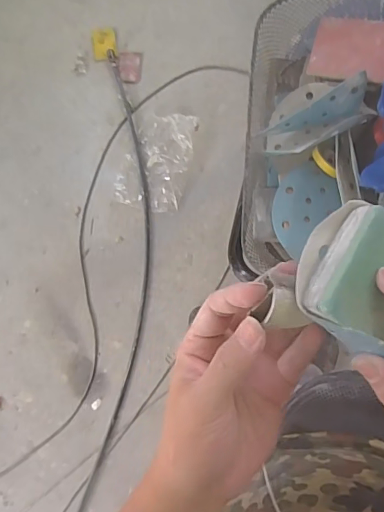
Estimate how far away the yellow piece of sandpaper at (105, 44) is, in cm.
148.7
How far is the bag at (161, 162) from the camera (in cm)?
140.3
